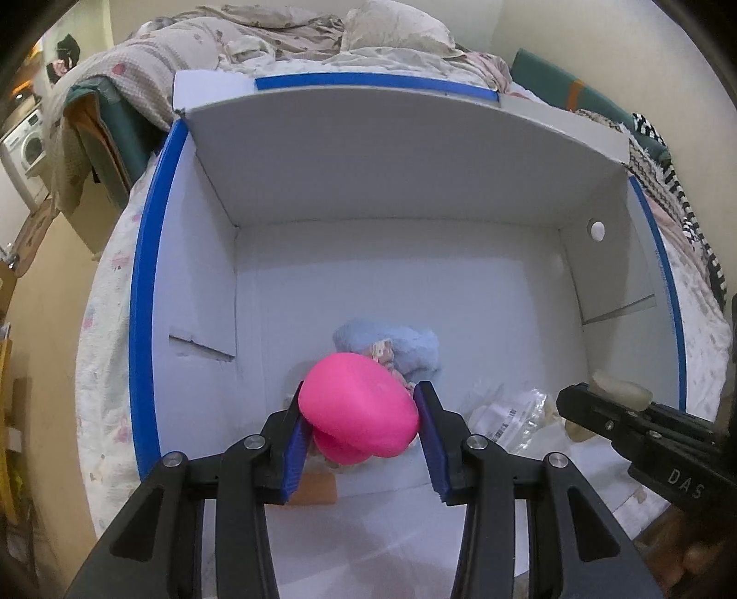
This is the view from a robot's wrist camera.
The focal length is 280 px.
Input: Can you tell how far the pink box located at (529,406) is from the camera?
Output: This image doesn't seem to have a pink box in it.
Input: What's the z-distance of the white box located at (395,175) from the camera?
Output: I'd say 18 centimeters.
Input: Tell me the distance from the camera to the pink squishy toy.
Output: That's 8 centimeters.
